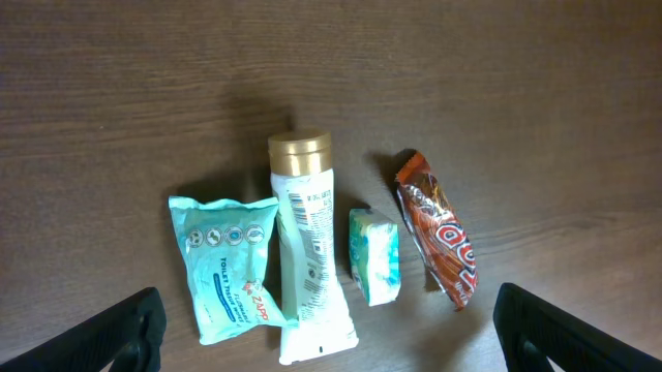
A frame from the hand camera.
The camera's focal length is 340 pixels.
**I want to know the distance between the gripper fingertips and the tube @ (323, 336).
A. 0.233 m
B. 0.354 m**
A. 0.233 m

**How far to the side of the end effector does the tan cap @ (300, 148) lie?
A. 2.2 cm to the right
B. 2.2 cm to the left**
B. 2.2 cm to the left

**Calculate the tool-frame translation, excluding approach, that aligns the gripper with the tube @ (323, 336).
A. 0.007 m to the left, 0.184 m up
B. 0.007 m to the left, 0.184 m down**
B. 0.007 m to the left, 0.184 m down

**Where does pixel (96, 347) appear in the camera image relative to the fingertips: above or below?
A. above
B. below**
B. below

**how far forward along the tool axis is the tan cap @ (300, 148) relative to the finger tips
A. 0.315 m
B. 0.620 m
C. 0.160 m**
C. 0.160 m

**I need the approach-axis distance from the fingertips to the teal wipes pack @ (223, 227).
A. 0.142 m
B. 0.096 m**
A. 0.142 m

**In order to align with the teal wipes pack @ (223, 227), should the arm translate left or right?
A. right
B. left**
B. left

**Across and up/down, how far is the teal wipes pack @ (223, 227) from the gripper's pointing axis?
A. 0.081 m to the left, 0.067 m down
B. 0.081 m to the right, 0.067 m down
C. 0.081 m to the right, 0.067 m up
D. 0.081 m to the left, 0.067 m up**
A. 0.081 m to the left, 0.067 m down

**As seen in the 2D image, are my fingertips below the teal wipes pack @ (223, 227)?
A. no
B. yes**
B. yes

